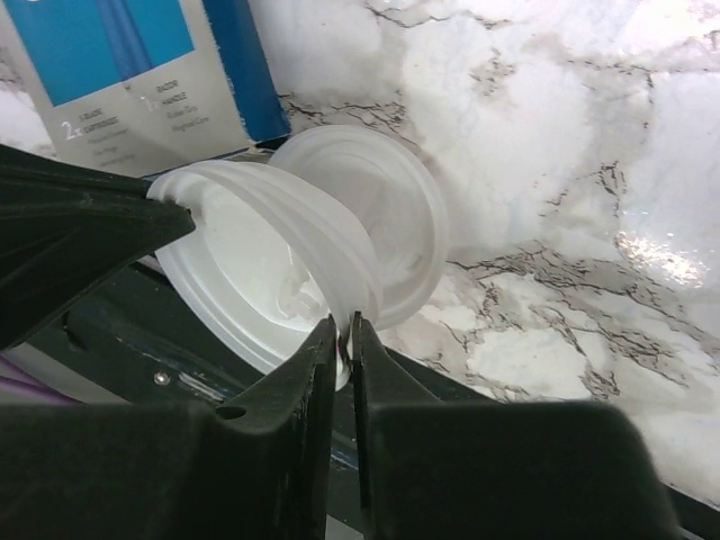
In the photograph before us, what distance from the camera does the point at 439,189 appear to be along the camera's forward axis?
0.638 ft

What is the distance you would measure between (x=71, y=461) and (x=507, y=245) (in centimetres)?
18.6

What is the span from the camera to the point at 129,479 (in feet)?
0.100

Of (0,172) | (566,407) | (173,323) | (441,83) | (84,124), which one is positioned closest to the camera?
(566,407)

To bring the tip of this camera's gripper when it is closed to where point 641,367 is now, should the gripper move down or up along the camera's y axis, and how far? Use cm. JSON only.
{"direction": "down", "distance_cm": 2.3}

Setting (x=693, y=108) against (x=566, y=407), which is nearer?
(x=566, y=407)

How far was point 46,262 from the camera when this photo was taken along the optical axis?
137 millimetres

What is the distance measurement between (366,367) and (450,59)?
0.431ft

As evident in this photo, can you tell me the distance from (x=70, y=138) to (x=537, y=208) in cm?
21.9

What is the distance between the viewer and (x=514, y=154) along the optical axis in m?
0.178

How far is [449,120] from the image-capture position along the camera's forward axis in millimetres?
181

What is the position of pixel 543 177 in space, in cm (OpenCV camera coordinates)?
(7.3, -3.9, 17.8)

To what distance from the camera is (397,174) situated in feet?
0.613

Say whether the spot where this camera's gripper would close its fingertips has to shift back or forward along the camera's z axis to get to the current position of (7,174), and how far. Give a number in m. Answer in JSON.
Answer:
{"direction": "back", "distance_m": 0.028}

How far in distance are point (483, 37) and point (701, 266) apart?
124 millimetres

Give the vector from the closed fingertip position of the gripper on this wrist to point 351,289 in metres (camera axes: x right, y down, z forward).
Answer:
(0.002, -0.014, -0.002)

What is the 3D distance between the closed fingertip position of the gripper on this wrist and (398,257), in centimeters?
6.4

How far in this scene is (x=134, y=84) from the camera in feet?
0.620

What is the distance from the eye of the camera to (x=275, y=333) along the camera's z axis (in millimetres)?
184

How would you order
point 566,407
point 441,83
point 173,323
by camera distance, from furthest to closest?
point 173,323 → point 441,83 → point 566,407

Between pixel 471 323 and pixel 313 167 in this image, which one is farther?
pixel 471 323

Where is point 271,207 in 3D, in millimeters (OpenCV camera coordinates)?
(-28, -20, 136)

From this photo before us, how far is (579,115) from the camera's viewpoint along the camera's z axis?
0.165m

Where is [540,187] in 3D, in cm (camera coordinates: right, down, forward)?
(7.3, -3.5, 18.0)

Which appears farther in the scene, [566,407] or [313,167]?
[313,167]

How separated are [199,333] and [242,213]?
15.8cm

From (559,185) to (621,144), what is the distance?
26mm
